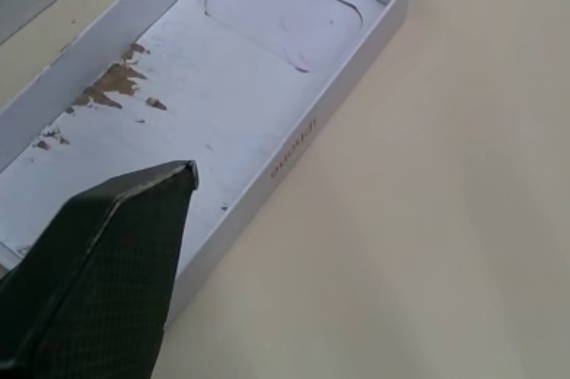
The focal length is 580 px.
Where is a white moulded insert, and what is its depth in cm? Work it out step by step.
Location: (219, 66)
Edge pixels: (86, 31), (280, 179)
Size in pixels = √((280 − 86)² + (179 − 31)²) = 244 px
Actual size ≈ 10.2 cm
Distance from the camera = focal length × actual size / size in pixels = 580 × 10.2 / 244 = 24.2 cm
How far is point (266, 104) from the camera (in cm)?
25.5
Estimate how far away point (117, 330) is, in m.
0.07
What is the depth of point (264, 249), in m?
0.22
